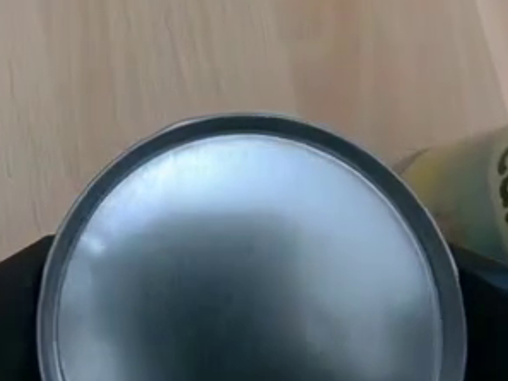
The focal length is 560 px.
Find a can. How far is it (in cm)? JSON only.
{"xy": [252, 330], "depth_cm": 9.0}
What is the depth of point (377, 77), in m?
0.212
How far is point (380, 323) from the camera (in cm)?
9.1
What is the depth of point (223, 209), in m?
0.096
